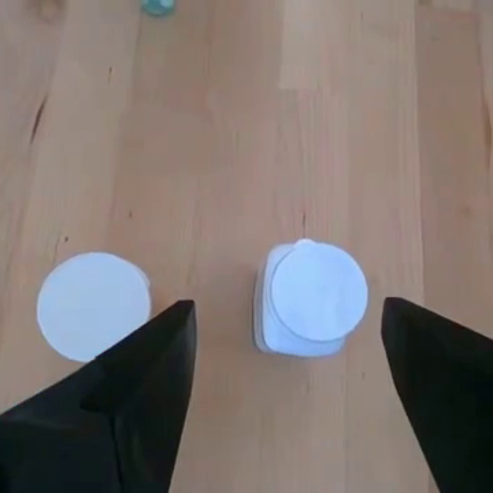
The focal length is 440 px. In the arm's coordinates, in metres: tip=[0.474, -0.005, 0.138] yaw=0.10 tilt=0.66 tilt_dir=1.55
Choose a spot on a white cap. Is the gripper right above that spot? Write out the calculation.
White cap: pixel (92, 307)
Going straight down, the gripper lands at: (260, 343)
Error right in the image ≈ -0.071 m
Error up in the image ≈ 0.013 m
Image right, in the arm's axes = (cos(yaw), sin(yaw)) = (cos(0.10), sin(0.10)) = (0.995, 0.100)
Image up, in the arm's axes = (-sin(yaw), cos(yaw)) = (-0.100, 0.995)
Move = error right × image right + error up × image up = -0.071 × (0.995, 0.100) + 0.013 × (-0.100, 0.995) = (-0.072, 0.006) m
Goal = tip + move = (0.474, -0.005) + (-0.072, 0.006) = (0.402, 0.001) m
Length of the move = √((-0.072)² + 0.006²) = 0.072 m
Lined up (within 0.02 m)? 0.072 ≥ 0.02, so no
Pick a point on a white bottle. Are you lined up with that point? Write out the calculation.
White bottle: pixel (311, 301)
Going straight down, the gripper lands at: (260, 343)
Error right in the image ≈ 0.017 m
Error up in the image ≈ 0.014 m
Image right, in the arm's axes = (cos(yaw), sin(yaw)) = (cos(0.10), sin(0.10)) = (0.995, 0.100)
Image up, in the arm's axes = (-sin(yaw), cos(yaw)) = (-0.100, 0.995)
Move = error right × image right + error up × image up = 0.017 × (0.995, 0.100) + 0.014 × (-0.100, 0.995) = (0.016, 0.016) m
Goal = tip + move = (0.474, -0.005) + (0.016, 0.016) = (0.490, 0.011) m
Length of the move = √(0.016² + 0.016²) = 0.023 m
Lined up (within 0.02 m)? 0.023 ≥ 0.02, so no
